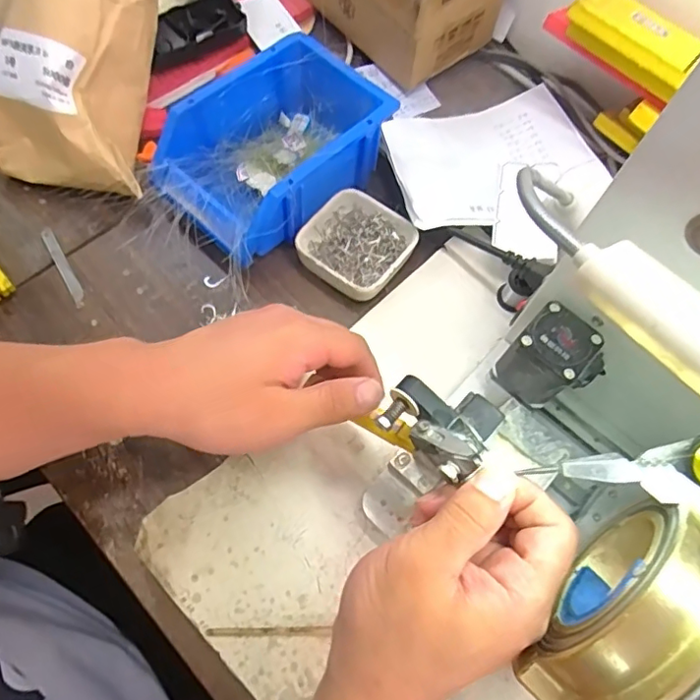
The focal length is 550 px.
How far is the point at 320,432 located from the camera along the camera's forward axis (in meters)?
0.41

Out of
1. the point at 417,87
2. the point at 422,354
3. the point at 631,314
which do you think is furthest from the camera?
the point at 417,87

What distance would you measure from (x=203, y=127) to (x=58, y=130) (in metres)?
0.11

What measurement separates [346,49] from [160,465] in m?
0.47

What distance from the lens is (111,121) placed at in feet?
1.51

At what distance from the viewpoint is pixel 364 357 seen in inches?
12.81

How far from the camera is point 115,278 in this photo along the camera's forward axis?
452 millimetres

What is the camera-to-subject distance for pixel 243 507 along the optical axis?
0.39 m

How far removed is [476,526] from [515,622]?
0.132ft

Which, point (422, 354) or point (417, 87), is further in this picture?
point (417, 87)

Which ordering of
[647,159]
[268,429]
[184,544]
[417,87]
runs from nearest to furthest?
[647,159] < [268,429] < [184,544] < [417,87]

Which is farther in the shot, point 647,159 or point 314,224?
point 314,224

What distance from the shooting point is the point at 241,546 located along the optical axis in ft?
1.23

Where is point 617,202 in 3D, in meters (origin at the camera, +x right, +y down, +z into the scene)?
(0.112, -0.062, 0.229)

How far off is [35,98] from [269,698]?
1.516 ft

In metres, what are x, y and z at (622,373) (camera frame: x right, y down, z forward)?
(0.184, 0.016, 0.370)

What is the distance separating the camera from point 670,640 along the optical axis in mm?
197

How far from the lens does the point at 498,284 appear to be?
0.48 metres

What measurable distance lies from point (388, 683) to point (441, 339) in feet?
0.89

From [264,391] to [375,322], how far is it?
180mm

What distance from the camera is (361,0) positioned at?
0.53 meters

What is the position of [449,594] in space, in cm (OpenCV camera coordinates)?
(4.2, 10.2, 22.9)
